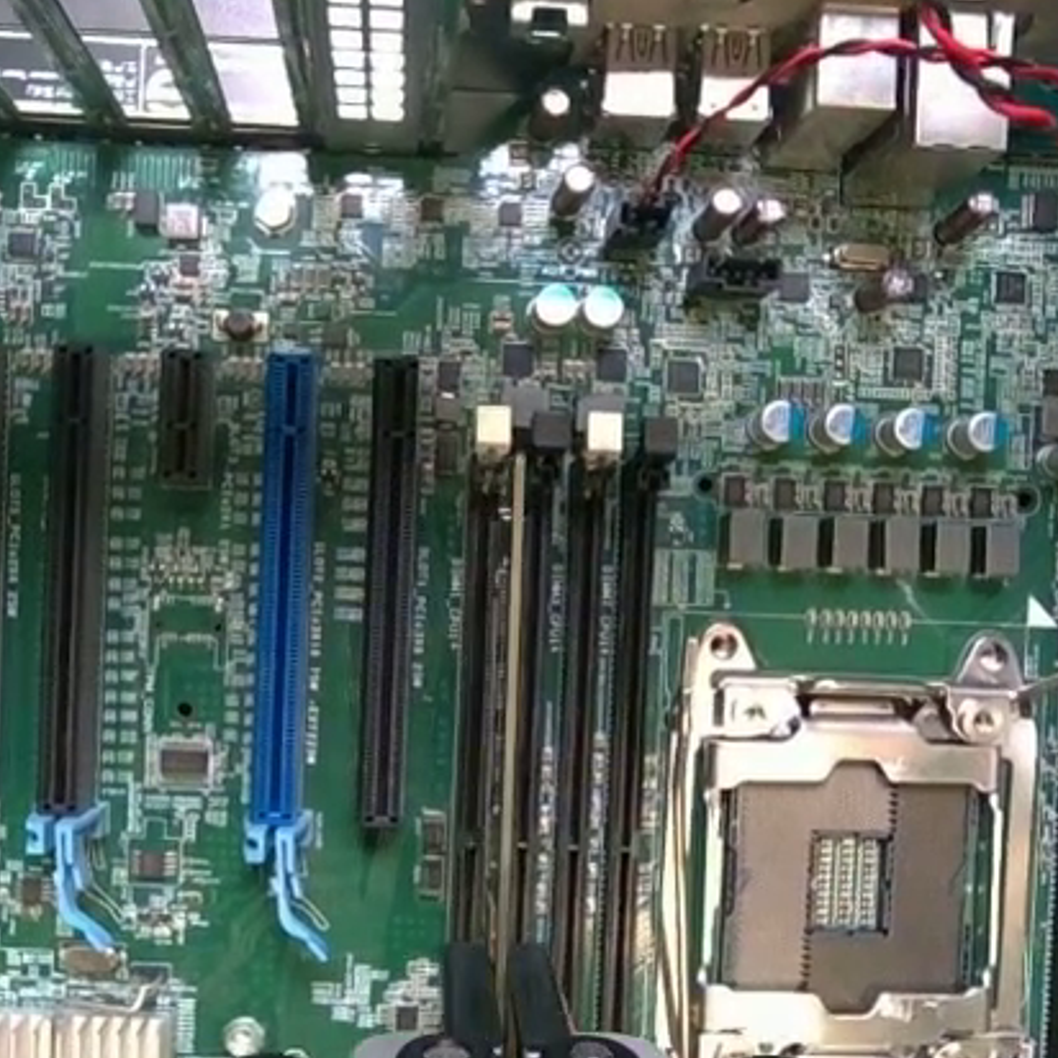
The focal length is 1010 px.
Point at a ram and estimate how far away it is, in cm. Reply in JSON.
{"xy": [509, 712], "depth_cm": 19.9}
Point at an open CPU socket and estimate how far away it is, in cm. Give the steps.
Location: (861, 866)
Edges: (662, 866), (1034, 881)
Span in the image = √((1034 − 662)² + (881 − 866)²) = 372 px
Actual span ≈ 7.9 cm
Distance = focal length × actual span / span in the image = 1010 × 7.9 / 372 = 21.4 cm
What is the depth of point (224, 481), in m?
0.20
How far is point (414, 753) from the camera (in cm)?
20.5
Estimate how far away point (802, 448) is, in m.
0.21
